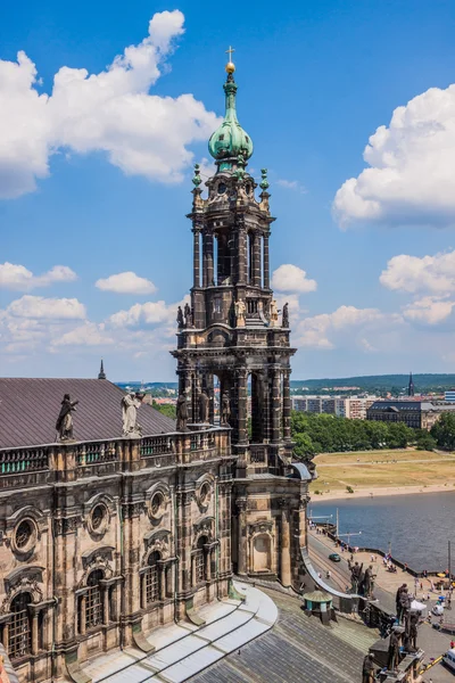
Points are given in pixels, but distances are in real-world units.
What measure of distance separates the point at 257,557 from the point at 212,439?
1109 cm

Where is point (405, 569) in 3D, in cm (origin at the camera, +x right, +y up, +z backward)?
(2051, -2628, -7800)

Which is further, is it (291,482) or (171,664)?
(291,482)

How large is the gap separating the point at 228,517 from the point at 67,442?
45.1 feet

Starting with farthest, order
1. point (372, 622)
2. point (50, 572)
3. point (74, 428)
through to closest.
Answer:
point (372, 622) → point (74, 428) → point (50, 572)

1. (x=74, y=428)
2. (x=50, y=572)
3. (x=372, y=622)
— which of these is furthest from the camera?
(x=372, y=622)

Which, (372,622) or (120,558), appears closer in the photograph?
(120,558)

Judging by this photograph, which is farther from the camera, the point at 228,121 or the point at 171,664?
the point at 228,121

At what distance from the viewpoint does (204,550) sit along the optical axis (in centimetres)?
3631

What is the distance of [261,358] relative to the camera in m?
45.5

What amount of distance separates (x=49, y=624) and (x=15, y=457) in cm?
687

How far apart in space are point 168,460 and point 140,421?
3.99 m

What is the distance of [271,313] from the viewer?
46812 millimetres

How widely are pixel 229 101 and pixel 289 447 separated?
81.1ft

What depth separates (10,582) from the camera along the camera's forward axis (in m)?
25.1

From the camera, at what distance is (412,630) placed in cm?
3328

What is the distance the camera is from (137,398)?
36312mm

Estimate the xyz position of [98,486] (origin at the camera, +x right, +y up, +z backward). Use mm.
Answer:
(-5551, -6236, -29109)

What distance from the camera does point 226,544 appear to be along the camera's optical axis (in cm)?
3775

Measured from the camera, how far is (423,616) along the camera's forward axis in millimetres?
61281

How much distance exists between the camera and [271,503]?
146ft

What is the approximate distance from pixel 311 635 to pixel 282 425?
48.0ft

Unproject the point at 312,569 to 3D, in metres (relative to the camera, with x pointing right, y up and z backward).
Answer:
(5.42, -14.58, -43.28)
